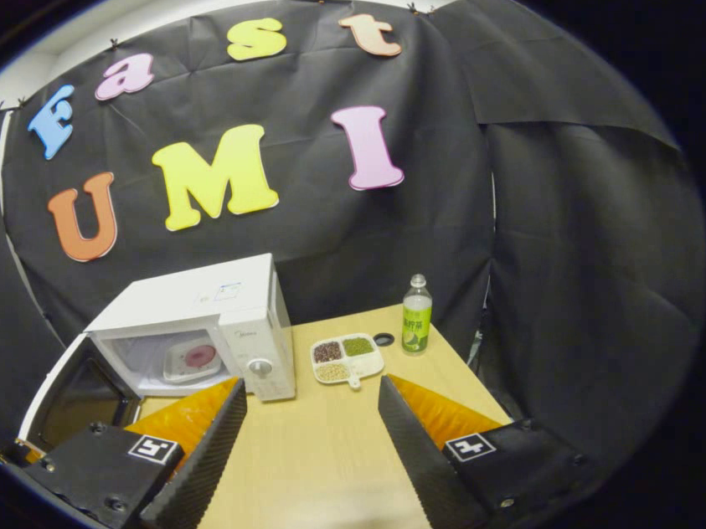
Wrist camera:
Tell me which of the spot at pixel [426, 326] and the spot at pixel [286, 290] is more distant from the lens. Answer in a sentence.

Of the two, the spot at pixel [426, 326] and the spot at pixel [286, 290], the farther is the spot at pixel [286, 290].

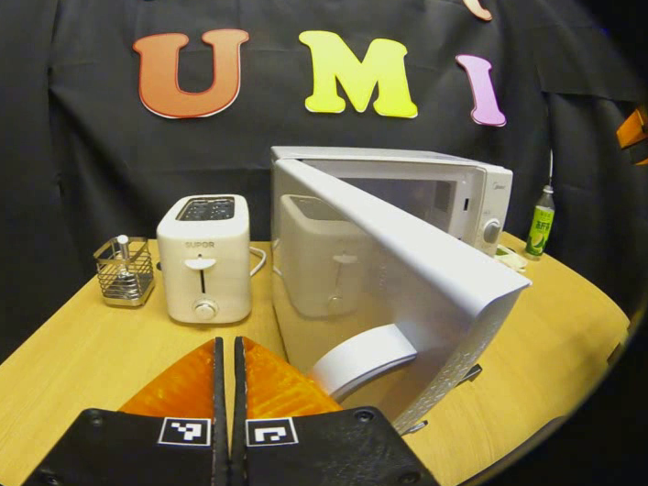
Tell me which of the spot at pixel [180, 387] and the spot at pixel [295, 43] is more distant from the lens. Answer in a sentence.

Of the two, the spot at pixel [180, 387] and the spot at pixel [295, 43], the farther is the spot at pixel [295, 43].

